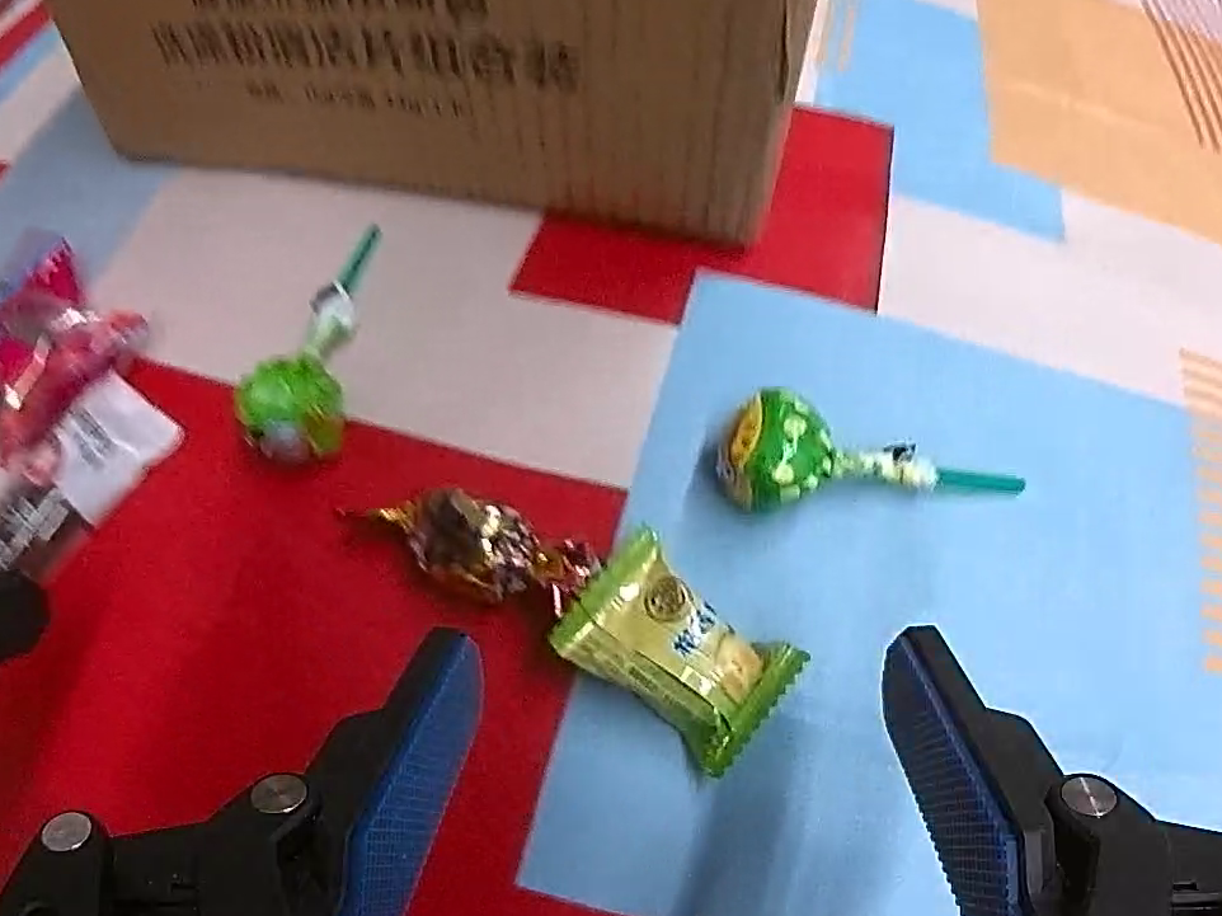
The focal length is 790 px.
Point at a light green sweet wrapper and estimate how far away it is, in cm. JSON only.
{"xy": [639, 628], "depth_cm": 14.3}
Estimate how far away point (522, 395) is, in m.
0.185
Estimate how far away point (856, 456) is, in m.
0.169
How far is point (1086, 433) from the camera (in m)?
0.190
